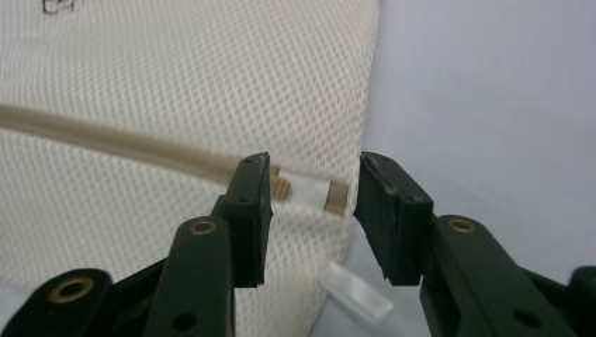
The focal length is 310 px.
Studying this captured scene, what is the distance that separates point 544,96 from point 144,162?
0.218 meters

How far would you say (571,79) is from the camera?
0.534 feet

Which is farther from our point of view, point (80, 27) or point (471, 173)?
point (80, 27)

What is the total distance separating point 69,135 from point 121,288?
158mm

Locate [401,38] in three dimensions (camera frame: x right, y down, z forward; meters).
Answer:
(0.067, -0.084, 0.196)

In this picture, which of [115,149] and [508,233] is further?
[115,149]

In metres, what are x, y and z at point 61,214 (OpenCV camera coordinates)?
(-0.129, 0.025, 0.165)

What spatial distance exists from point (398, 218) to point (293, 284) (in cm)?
6.0

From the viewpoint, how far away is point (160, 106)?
0.175 meters

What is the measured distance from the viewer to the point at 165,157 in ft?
0.541

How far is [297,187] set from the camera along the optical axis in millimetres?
134

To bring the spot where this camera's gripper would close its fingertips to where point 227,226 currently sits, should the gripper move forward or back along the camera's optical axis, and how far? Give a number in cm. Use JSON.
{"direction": "back", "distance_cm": 4.3}

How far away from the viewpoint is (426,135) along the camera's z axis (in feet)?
0.531

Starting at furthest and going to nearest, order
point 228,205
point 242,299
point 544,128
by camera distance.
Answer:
point 544,128
point 242,299
point 228,205

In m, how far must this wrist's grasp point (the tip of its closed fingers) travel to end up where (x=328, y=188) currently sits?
0.019

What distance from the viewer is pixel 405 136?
16.4 cm

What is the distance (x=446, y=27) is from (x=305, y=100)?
0.363ft

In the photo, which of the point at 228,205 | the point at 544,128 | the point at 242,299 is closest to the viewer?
the point at 228,205

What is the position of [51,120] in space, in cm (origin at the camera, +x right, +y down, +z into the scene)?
(-14.7, -2.9, 18.0)

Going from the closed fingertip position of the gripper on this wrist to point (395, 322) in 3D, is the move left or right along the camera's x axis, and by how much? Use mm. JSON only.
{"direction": "right", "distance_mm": 31}

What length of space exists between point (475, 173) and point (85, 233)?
203 mm

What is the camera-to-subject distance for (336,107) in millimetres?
159

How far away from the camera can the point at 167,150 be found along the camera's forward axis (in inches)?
6.53

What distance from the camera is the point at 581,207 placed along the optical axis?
0.133 metres

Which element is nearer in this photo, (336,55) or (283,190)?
(283,190)

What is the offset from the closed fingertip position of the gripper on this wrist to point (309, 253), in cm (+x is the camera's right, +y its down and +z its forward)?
(-0.4, 2.7, 0.6)

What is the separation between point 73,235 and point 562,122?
25.9 centimetres
